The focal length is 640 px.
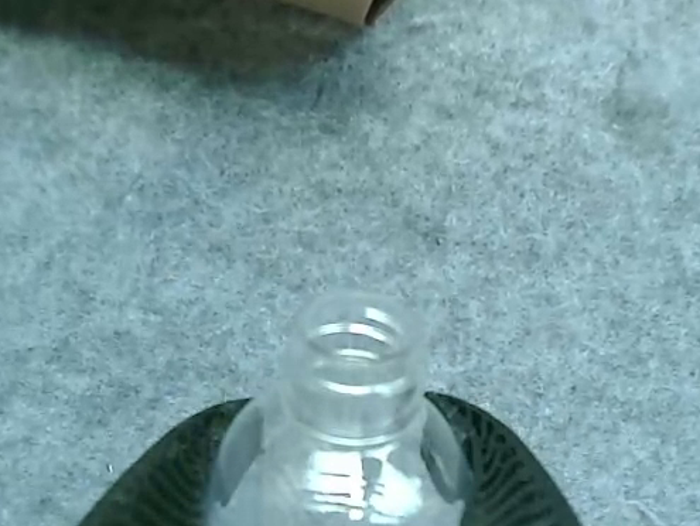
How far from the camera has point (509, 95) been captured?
17.6cm

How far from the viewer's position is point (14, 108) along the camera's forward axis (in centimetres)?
16.8

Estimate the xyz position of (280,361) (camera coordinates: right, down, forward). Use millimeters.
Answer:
(-20, 28, 180)

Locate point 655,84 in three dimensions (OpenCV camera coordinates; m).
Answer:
(0.085, -0.049, 0.178)

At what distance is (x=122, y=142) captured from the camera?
171 mm

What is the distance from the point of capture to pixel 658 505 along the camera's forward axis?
19.5 cm

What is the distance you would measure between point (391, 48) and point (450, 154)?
32 millimetres

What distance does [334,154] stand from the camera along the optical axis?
175mm

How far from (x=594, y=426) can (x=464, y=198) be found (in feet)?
0.264

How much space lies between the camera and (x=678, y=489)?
195 mm

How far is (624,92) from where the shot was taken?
0.582 ft

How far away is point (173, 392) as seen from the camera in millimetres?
180

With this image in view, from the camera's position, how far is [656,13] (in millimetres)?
175

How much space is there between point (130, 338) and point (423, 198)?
90 millimetres

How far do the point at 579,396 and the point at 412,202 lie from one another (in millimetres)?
77

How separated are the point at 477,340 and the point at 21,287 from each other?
12.7 centimetres

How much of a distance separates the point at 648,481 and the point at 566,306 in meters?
0.063

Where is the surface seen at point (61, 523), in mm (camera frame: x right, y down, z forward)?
(-83, 75, 184)
